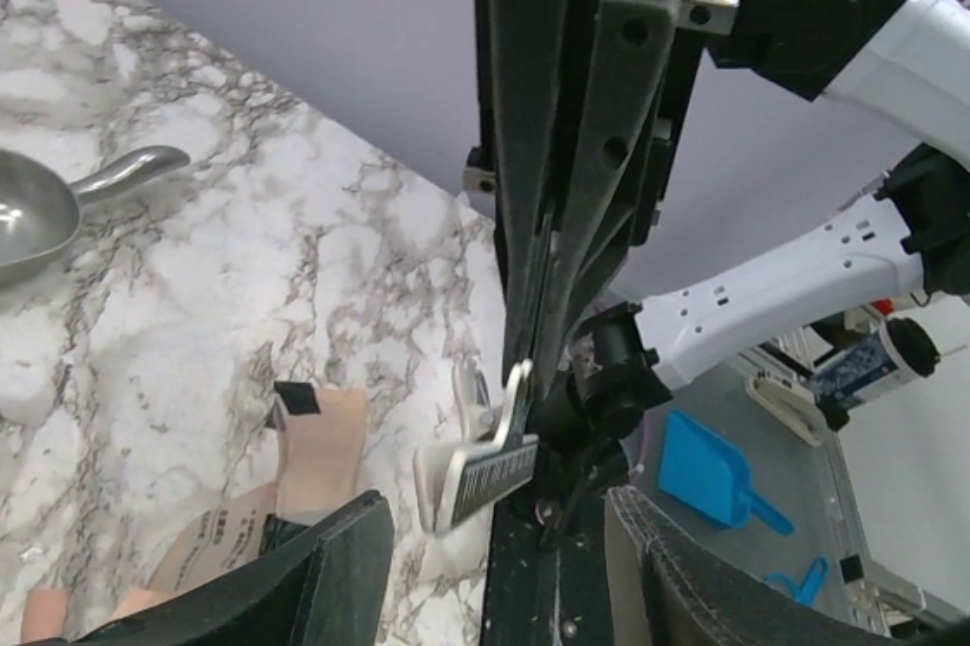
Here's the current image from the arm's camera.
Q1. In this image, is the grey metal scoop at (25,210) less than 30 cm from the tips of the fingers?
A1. No

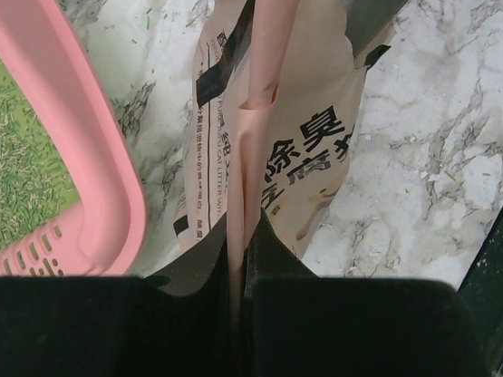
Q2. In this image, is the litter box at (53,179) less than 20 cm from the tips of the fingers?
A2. No

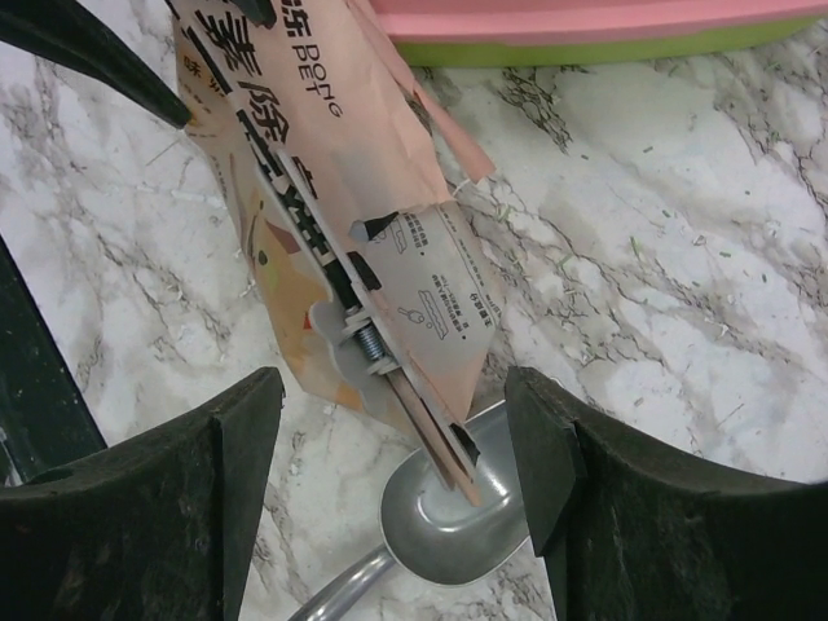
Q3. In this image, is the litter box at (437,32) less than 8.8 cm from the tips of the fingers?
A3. No

